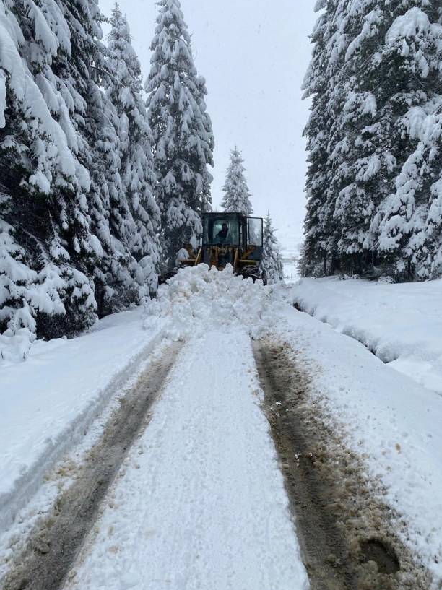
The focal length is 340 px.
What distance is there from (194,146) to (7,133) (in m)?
13.2

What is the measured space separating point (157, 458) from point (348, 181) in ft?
39.6

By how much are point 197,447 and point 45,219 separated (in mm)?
5383

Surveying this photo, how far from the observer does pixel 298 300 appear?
1169 centimetres

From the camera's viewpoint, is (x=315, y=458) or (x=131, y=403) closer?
(x=315, y=458)

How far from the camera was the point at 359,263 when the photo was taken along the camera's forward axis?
13.7m

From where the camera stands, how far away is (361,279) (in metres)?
12.4

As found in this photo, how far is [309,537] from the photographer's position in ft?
7.50

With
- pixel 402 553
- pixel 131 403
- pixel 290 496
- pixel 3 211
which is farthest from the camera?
pixel 3 211

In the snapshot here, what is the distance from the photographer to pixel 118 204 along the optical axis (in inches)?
426

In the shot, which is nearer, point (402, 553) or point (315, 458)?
point (402, 553)

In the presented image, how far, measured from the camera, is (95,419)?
3.70 metres

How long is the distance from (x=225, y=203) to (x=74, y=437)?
30.1 metres

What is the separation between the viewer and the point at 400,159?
10.9 m

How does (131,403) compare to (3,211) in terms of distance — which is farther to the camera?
(3,211)

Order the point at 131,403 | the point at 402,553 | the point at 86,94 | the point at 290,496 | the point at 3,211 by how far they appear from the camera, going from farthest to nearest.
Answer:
the point at 86,94
the point at 3,211
the point at 131,403
the point at 290,496
the point at 402,553

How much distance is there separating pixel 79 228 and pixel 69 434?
5047 millimetres

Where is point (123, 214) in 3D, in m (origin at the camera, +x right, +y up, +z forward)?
(-3.38, 2.80, 11.66)

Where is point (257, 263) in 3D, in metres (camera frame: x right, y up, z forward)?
(1.49, 1.27, 13.85)

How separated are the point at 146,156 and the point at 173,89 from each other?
17.2 ft

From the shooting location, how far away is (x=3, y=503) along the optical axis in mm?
2281

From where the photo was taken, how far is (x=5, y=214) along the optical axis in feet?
19.3

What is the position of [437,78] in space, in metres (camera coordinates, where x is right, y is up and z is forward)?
(6.51, 6.53, 10.20)
